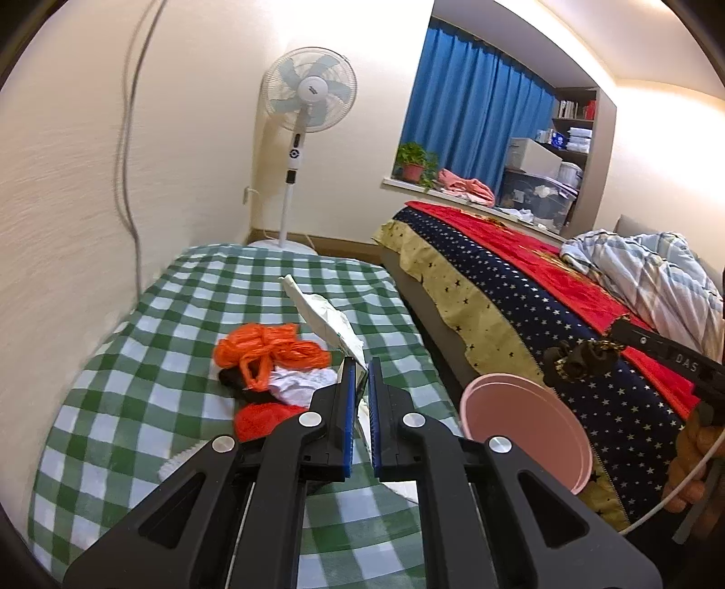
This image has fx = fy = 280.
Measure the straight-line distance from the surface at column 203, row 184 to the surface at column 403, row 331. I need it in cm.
60.3 centimetres

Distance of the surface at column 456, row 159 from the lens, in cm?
212.6 centimetres

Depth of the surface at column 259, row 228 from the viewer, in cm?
151.8 centimetres

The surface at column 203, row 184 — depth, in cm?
59.0 centimetres

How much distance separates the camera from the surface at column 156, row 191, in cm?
35.1 centimetres

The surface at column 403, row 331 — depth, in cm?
43.0 centimetres

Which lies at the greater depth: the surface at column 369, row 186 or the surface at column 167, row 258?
the surface at column 369, row 186

